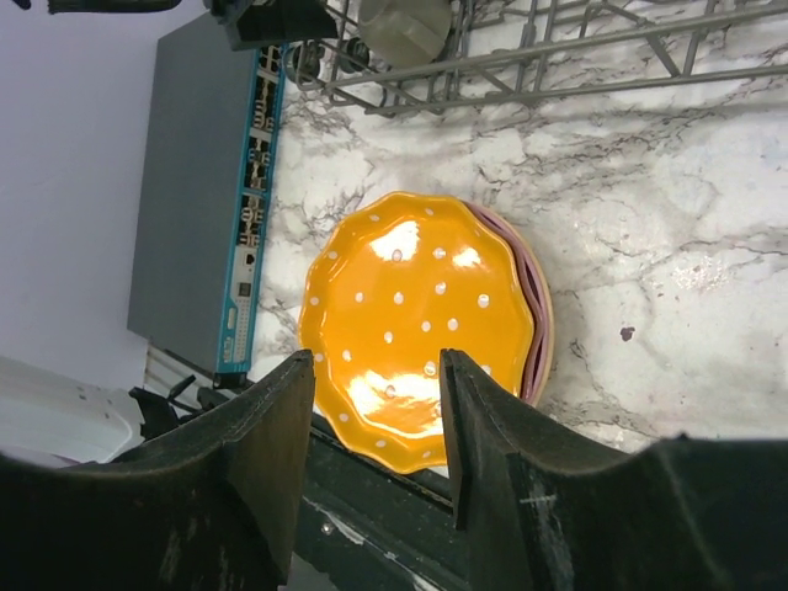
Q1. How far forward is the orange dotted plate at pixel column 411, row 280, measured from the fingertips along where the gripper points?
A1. roughly 6.2 inches

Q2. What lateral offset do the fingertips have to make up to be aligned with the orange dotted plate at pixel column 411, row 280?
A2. 0.7 inches right

